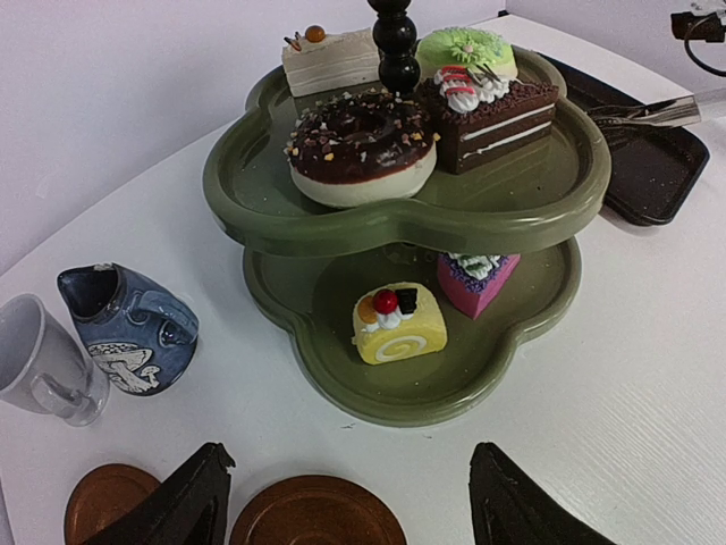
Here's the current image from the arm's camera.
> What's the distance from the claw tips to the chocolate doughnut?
The distance separating the chocolate doughnut from the fingertips is 0.119 m.
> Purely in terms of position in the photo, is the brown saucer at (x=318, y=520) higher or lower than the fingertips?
In the photo, the brown saucer at (x=318, y=520) appears lower than the fingertips.
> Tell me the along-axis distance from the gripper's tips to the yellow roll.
Ignoring sideways offset, the yellow roll is ahead of the fingertips along the approach axis by 0.129 m.
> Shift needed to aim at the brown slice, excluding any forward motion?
Relative to where the gripper currently aims, the brown slice lies 0.063 m to the right and 0.082 m up.
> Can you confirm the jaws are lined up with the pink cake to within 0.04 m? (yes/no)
No
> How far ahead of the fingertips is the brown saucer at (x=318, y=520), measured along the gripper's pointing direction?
Looking down the gripper's axis, the fingertips are behind the brown saucer by 0.052 m.
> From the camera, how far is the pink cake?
The distance between the lens and the pink cake is 0.255 m.
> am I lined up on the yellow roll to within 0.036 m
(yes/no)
No
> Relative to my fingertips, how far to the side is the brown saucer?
The side offset from the fingertips to the brown saucer works out to 0.020 m to the left.
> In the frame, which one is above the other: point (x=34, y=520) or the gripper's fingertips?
The gripper's fingertips appear above point (x=34, y=520) in the frame.
